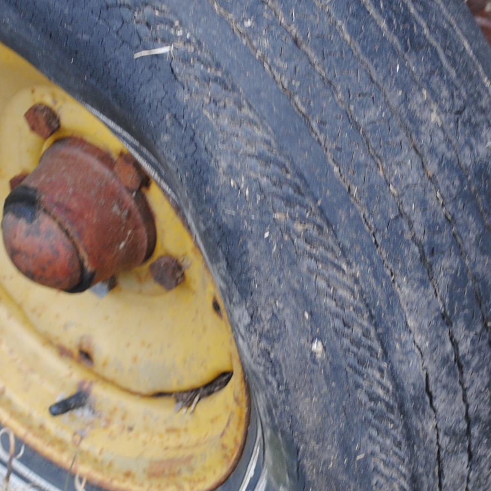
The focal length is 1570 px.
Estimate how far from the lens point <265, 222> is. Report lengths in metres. Around 0.799 m
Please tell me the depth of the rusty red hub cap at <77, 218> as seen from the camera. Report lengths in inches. Around 35.9 in
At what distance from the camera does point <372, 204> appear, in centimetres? Around 80.0 cm
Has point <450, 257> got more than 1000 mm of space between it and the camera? Nope
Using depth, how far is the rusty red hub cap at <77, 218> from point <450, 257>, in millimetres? Around 227 mm
